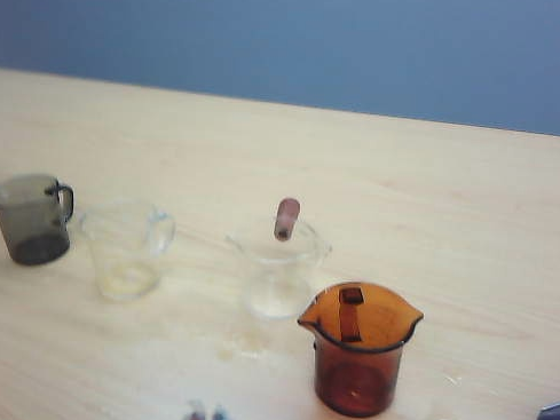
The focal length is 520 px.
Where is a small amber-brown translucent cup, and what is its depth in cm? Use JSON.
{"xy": [361, 324], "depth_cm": 32.4}
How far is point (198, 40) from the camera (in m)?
1.131
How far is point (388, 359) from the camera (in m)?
0.284
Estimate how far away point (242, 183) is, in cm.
56.3
